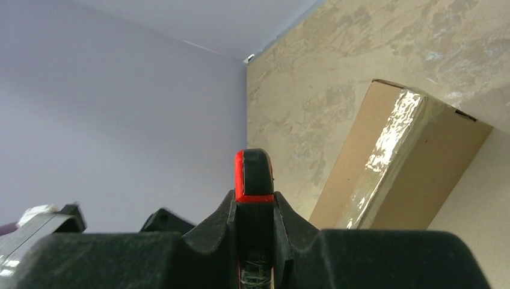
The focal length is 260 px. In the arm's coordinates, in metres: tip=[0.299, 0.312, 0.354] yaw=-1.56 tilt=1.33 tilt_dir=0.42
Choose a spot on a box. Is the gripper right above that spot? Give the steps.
Box: pixel (415, 141)
Spot straight below the gripper: (487, 209)
Offset right in the picture ≈ 0.012 m, after correcting for the viewing angle (in raw pixels, the point is left of the landing spot)
Offset up in the picture ≈ 0.057 m
Picture right, in the arm's axes = (cos(yaw), sin(yaw)) = (cos(-1.56), sin(-1.56)) = (0.011, -1.000)
Picture up, in the arm's axes = (-sin(yaw), cos(yaw)) = (1.000, 0.011)
Move = offset right · picture right + offset up · picture up = 0.012 · (0.011, -1.000) + 0.057 · (1.000, 0.011) = (0.057, -0.011) m
Target = tip + move = (0.299, 0.312) + (0.057, -0.011) = (0.356, 0.301) m
Distance to move = √(0.057² + (-0.011)²) = 0.058 m
Lined up (within 0.02 m)? 0.058 ≥ 0.02, so no
